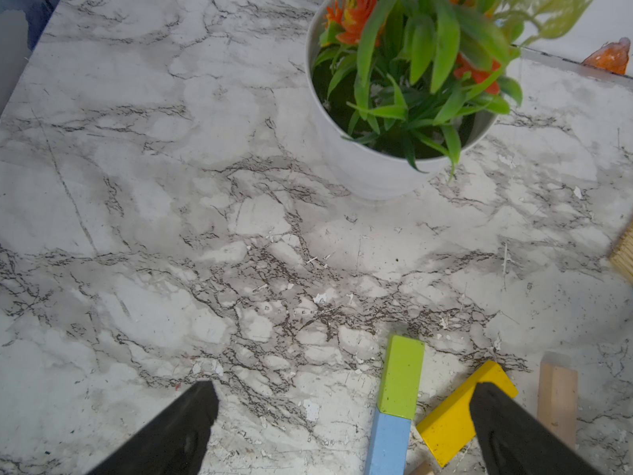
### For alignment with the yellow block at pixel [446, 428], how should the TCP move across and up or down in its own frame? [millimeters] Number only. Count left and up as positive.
[-89, -145]

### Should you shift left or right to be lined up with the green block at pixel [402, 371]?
right

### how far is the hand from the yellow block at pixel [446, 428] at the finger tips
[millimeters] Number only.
185

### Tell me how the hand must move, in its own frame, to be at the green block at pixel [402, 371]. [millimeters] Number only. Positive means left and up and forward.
[-53, -110, 96]

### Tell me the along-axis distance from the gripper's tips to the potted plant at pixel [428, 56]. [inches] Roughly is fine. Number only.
2

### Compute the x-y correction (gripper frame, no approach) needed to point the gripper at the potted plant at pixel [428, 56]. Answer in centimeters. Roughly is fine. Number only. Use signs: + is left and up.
[-3, 10]

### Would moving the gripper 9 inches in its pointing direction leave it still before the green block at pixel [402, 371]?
no

